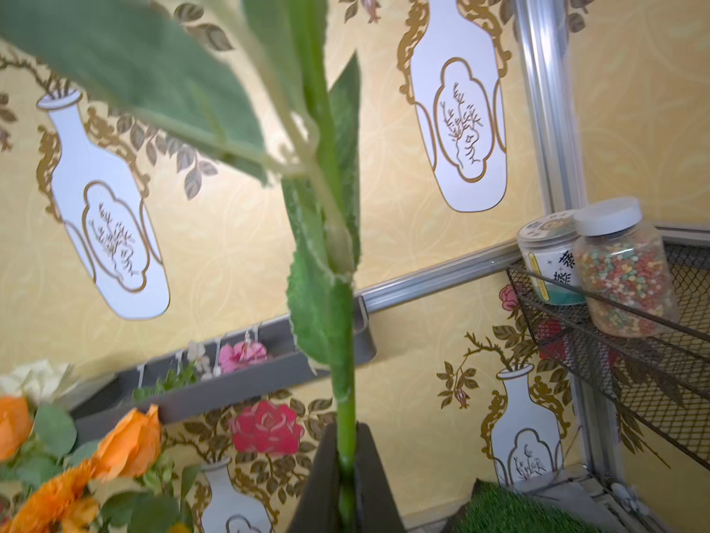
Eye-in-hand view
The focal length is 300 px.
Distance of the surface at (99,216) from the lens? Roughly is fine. about 44 cm
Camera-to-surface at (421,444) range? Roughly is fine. about 55 cm
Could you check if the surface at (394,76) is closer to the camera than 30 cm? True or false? false
